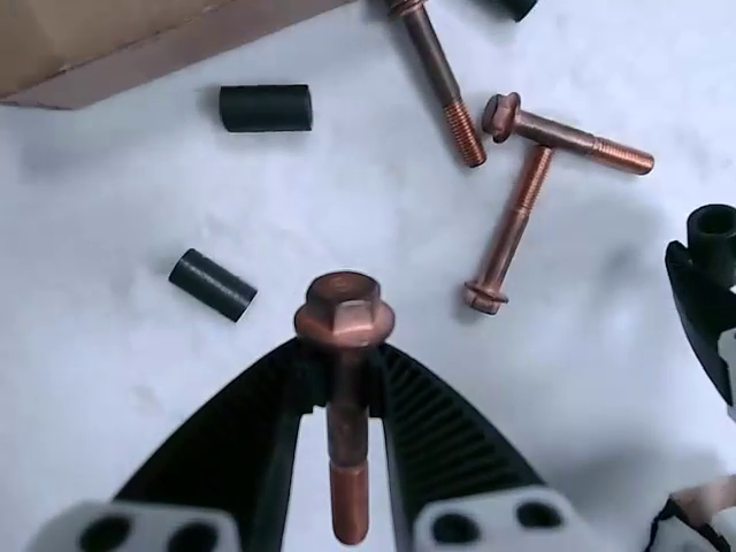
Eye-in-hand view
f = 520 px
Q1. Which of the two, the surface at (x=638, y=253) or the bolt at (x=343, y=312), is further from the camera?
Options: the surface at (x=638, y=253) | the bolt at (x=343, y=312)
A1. the surface at (x=638, y=253)

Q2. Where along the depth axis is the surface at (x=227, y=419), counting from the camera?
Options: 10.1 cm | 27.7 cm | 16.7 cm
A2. 10.1 cm

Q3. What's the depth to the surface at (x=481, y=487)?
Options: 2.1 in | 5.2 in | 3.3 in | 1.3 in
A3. 3.3 in

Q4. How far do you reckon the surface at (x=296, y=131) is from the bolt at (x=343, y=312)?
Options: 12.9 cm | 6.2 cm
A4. 12.9 cm

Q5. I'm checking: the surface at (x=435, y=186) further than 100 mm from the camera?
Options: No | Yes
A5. Yes

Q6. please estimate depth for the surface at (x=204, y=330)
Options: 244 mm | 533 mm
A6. 244 mm

